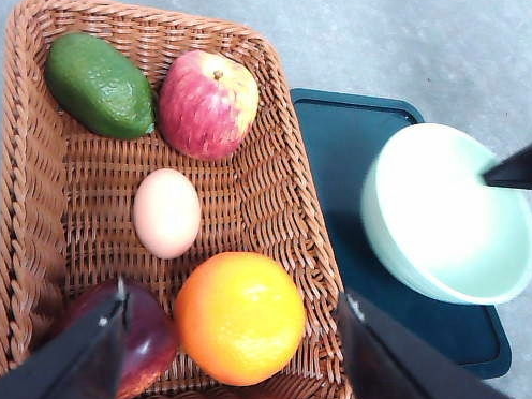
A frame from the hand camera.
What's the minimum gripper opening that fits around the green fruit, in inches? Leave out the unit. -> 2.1
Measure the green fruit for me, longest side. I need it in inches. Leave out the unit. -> 3.3
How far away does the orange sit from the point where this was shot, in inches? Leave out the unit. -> 10.7
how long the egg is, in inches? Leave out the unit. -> 2.4
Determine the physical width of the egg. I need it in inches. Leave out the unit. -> 1.7
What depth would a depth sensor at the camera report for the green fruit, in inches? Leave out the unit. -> 12.6
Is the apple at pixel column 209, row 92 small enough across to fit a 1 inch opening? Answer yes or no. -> no
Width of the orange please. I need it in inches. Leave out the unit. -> 2.9
